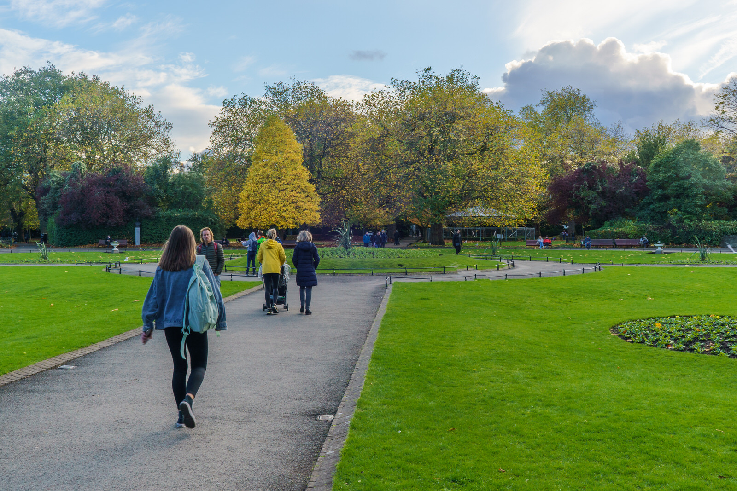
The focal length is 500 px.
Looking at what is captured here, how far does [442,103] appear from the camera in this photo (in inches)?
1331

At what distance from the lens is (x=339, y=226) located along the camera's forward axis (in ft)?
167

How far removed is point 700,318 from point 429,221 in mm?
28329

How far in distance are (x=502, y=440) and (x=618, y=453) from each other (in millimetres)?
872

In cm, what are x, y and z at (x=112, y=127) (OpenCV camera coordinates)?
(-2379, -1101, 4628)

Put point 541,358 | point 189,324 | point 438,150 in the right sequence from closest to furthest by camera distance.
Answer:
1. point 189,324
2. point 541,358
3. point 438,150

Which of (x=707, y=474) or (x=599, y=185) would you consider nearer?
(x=707, y=474)

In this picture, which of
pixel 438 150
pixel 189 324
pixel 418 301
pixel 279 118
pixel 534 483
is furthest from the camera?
pixel 279 118

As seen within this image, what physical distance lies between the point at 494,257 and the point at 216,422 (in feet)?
83.8

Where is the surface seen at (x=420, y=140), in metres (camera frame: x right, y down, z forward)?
(3.53, -7.09, 33.62)

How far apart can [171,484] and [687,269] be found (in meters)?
21.3

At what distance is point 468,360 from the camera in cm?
679

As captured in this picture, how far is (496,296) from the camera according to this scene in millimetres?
13078

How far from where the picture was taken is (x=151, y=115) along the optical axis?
1918 inches

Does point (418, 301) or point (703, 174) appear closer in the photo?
point (418, 301)

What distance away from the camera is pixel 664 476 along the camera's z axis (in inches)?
139

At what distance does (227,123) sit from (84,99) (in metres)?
13.7

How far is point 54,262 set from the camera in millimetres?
25391

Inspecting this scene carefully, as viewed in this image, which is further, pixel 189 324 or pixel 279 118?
pixel 279 118

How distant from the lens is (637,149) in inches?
2089

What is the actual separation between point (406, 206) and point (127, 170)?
83.4 feet

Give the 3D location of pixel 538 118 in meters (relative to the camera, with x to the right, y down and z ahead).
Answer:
(19.96, -14.95, 58.53)

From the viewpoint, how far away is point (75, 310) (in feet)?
37.0
